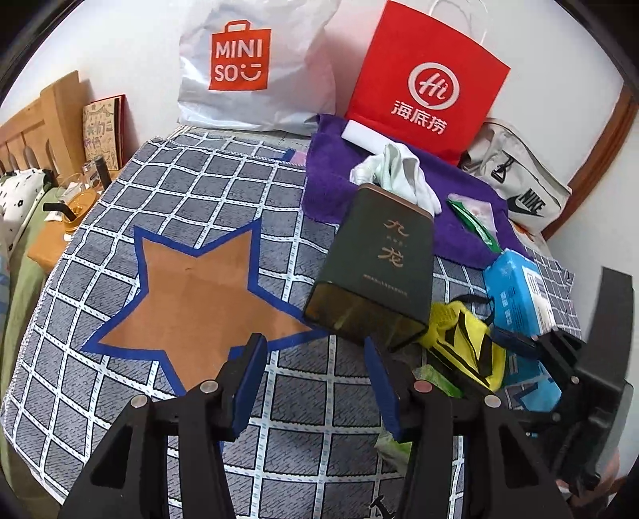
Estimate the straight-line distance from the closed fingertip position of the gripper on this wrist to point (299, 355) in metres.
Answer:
0.050

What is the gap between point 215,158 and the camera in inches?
10.47

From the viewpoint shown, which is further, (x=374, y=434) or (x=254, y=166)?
(x=254, y=166)

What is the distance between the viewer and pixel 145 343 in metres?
0.145

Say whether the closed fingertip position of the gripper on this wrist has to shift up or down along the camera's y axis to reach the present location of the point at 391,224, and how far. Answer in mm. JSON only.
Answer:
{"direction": "up", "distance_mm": 76}

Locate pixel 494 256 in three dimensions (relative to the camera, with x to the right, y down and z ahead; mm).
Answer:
(229, -27, 252)

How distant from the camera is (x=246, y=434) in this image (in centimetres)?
13.3

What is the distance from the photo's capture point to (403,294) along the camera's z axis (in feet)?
0.481

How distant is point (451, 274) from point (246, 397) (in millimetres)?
263

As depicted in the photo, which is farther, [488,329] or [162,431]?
[488,329]

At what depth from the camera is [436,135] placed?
0.334m

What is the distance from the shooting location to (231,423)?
0.206 ft

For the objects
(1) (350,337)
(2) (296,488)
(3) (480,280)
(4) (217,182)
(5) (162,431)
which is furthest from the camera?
(3) (480,280)

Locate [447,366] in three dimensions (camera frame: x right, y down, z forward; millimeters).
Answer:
(114, 77, 181)

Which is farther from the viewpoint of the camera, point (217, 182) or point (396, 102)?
point (396, 102)

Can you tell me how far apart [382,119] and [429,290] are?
32.7 centimetres

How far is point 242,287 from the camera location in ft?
0.625

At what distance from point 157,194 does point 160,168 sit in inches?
1.76

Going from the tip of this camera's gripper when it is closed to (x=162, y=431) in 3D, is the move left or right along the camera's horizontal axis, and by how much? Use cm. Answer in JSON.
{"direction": "left", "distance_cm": 5.4}

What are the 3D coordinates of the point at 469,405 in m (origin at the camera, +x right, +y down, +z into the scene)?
(0.055, 0.046, 0.067)

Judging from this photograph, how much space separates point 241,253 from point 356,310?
0.114 m

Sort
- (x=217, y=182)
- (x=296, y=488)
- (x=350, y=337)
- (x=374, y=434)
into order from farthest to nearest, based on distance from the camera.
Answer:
(x=217, y=182) > (x=350, y=337) > (x=374, y=434) > (x=296, y=488)

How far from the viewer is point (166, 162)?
239 mm

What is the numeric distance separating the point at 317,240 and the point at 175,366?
0.543ft

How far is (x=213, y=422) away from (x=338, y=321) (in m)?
0.122

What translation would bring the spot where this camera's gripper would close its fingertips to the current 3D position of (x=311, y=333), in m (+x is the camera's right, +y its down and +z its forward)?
(-0.003, 0.009, 0.055)

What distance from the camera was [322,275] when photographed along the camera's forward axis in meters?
0.145
